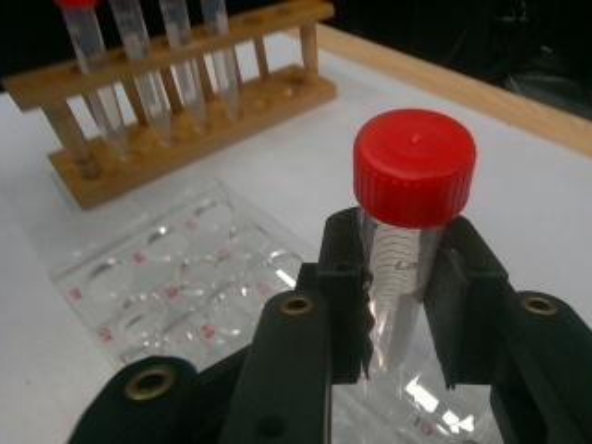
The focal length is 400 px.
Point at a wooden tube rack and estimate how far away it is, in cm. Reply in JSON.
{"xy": [287, 89], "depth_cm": 38.1}
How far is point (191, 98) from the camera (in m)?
0.314
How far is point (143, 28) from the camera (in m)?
0.264
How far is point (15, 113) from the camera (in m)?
0.379
